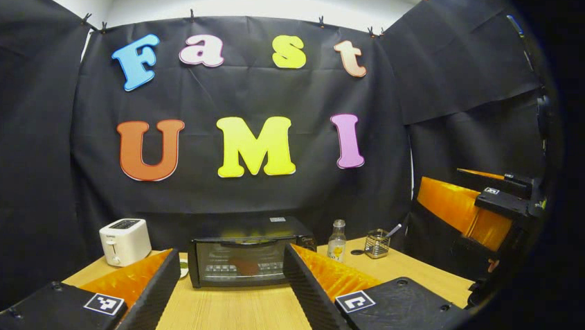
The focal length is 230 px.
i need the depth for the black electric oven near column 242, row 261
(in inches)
20.9 in
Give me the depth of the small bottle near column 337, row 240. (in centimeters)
65.5 cm
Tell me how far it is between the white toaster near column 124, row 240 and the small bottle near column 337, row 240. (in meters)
0.674 m
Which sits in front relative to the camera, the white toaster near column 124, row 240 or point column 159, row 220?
The white toaster near column 124, row 240
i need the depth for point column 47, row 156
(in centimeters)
46.0 cm
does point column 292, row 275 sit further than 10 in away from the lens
No
